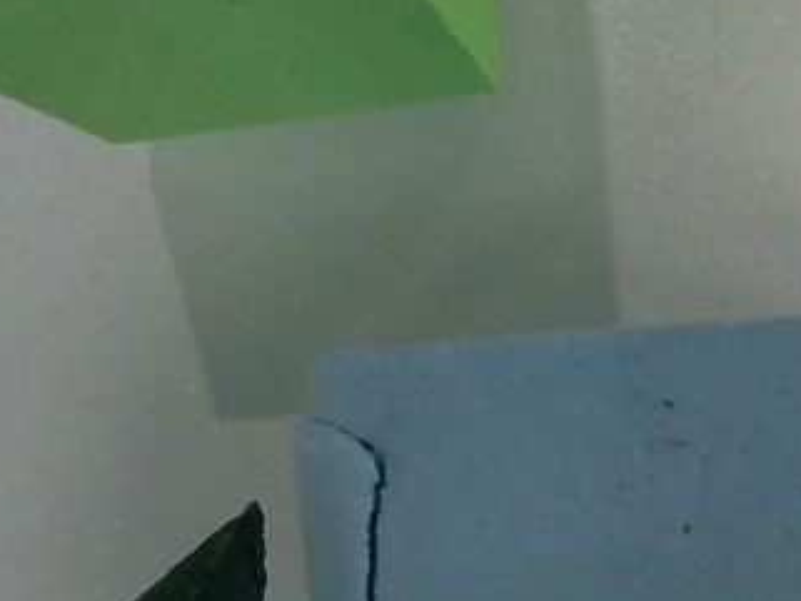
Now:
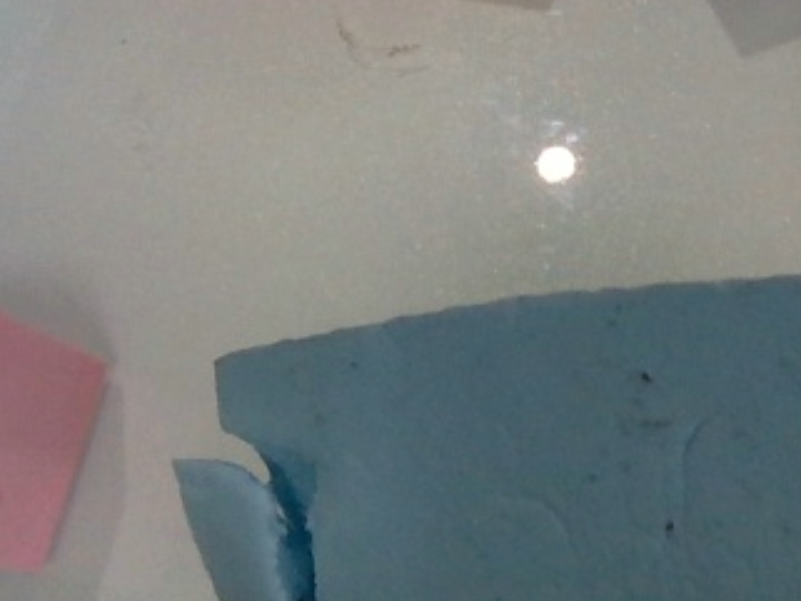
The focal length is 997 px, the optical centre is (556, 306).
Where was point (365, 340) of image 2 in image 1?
moved
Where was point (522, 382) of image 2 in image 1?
moved
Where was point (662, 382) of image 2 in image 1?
moved
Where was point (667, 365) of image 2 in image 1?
moved
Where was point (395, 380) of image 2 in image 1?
moved
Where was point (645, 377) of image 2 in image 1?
moved
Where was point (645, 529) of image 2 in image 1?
moved
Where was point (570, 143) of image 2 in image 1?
out of view
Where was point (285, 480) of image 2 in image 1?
on the gripper
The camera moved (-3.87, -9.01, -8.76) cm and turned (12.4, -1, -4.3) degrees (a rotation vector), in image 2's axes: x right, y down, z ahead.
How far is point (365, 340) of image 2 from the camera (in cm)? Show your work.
In image 1: it moved, so can't triangulate
Depth by eye ≈ 6.7 cm
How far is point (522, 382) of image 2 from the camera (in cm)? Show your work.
In image 1: it moved, so can't triangulate
Depth by eye ≈ 6.4 cm
